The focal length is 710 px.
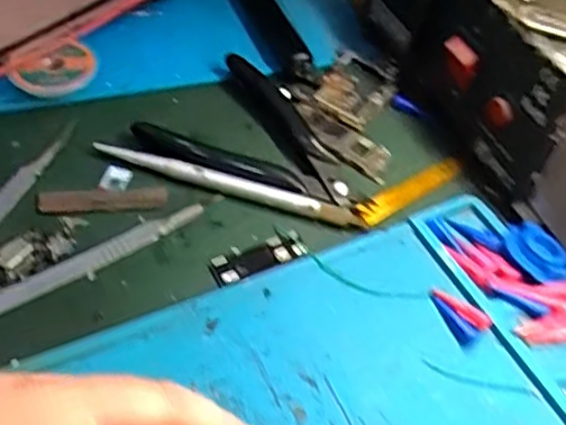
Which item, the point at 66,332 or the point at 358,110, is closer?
the point at 66,332

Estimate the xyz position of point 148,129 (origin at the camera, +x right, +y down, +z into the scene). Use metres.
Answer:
(-0.066, -0.041, 0.355)

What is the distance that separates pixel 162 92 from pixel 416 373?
19.9cm

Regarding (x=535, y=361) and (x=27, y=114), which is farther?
(x=27, y=114)

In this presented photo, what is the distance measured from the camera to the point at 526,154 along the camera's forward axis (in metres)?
0.324

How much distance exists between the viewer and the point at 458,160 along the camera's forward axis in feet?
1.175

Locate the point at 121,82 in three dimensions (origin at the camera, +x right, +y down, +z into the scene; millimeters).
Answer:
(-85, -68, 380)

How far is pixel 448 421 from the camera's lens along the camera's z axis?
27.3 centimetres

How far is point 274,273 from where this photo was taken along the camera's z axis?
1.025 feet

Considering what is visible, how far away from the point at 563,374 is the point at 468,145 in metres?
0.121

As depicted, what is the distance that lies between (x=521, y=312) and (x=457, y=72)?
0.391 feet

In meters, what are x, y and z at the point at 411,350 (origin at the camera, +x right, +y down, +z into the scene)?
(0.053, 0.057, 0.292)

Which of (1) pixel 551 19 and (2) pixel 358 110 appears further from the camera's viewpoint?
(2) pixel 358 110

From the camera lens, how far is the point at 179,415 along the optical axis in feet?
0.695

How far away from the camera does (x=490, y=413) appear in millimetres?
276

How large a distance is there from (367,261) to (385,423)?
7.5 centimetres

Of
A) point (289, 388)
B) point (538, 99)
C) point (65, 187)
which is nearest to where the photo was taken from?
point (289, 388)

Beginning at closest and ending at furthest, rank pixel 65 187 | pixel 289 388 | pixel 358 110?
pixel 289 388
pixel 65 187
pixel 358 110

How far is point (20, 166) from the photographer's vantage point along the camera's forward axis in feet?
1.087

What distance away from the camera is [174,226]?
12.89 inches

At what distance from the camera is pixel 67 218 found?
32.4 cm

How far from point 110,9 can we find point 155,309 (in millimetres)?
155

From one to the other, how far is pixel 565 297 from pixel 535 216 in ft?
0.166
